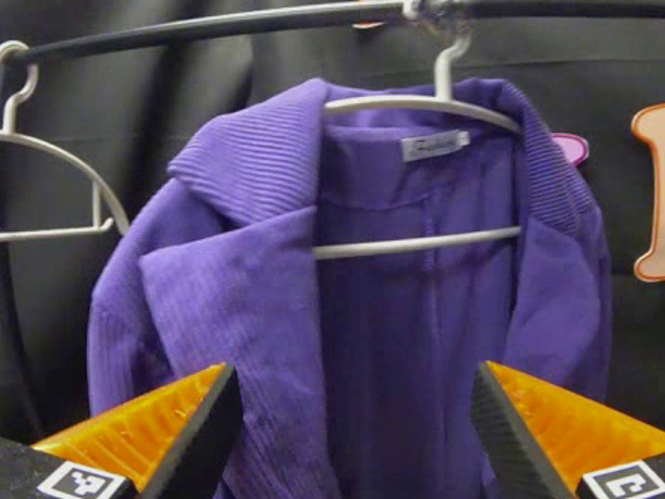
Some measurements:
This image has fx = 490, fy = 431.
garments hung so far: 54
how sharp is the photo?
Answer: a bit soft and grainy
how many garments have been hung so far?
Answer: 54 garments have been hung so far.
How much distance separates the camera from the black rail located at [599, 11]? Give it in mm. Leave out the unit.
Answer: 243
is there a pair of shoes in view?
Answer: no, no shoes in view
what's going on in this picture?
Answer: a purple corduroy-look jacket hangs on a white hanger from a dark rail, with orange gripper fingers at the bottom edges and a dark backdrop behind.
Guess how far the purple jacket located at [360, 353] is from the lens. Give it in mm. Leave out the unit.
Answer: 311
